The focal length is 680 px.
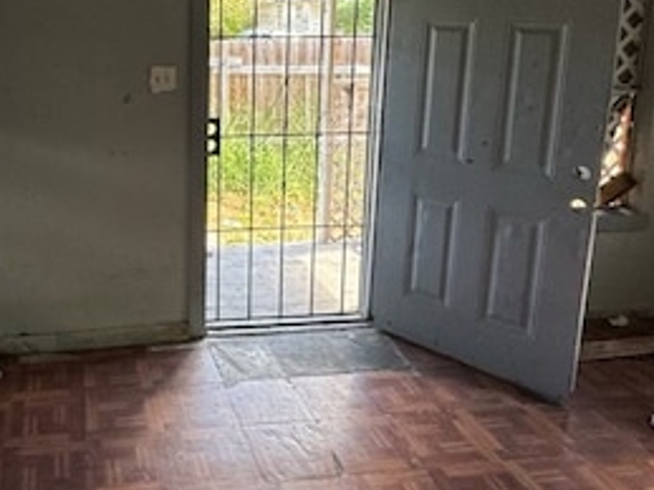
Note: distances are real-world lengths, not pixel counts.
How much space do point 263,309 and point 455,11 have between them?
1763 mm

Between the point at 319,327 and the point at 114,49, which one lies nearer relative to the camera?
the point at 114,49

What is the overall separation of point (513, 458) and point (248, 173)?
180 centimetres

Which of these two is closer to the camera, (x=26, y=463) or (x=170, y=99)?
(x=26, y=463)

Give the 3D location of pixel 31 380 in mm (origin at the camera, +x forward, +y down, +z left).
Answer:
(2825, 584, 1271)

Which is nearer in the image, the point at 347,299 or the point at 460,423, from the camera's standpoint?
the point at 460,423

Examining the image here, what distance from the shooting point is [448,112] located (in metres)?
3.12

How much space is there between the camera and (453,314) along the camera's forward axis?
11.1 ft

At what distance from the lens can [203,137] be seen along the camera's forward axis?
2.97 meters

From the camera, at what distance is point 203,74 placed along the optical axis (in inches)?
113

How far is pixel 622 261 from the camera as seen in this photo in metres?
4.02

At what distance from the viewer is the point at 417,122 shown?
3203mm

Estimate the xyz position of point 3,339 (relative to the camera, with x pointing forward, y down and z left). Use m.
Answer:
(2.95, 0.44, 1.48)

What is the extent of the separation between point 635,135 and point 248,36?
1997 millimetres

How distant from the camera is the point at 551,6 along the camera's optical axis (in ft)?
9.14

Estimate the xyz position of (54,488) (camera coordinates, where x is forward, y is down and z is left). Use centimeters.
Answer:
(227, 80, 92)

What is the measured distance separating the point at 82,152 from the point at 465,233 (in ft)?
5.63

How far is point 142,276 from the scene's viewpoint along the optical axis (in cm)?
312

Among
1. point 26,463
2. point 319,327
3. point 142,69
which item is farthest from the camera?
point 319,327

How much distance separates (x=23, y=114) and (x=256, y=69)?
127 cm

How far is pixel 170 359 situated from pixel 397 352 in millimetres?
1047

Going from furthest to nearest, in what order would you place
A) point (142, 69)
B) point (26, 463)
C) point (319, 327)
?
point (319, 327) > point (142, 69) > point (26, 463)

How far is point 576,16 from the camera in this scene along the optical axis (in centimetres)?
275
